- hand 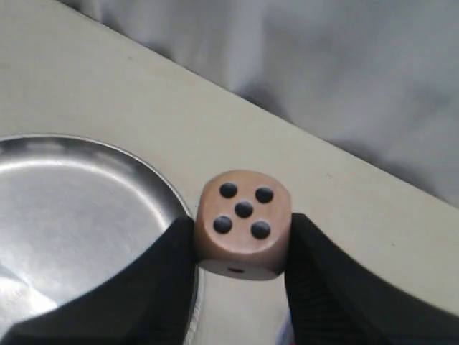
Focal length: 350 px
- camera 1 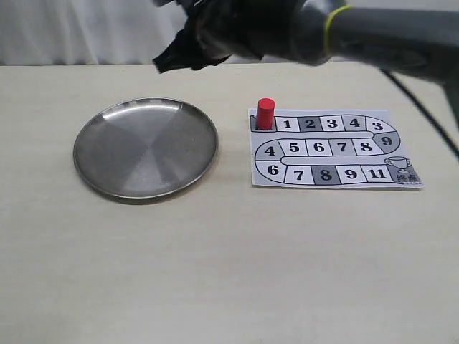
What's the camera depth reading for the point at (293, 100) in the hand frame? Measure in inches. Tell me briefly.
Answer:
Somewhere near 16.0 inches.
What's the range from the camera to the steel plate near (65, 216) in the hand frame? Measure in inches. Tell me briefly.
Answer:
Somewhere near 11.8 inches.
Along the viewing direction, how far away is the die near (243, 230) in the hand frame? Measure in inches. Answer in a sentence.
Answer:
The depth is 4.1 inches.
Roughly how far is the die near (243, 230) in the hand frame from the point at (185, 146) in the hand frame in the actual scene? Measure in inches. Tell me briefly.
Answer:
11.1 inches
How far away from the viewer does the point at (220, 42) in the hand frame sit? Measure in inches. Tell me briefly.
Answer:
Maybe 15.1 inches.
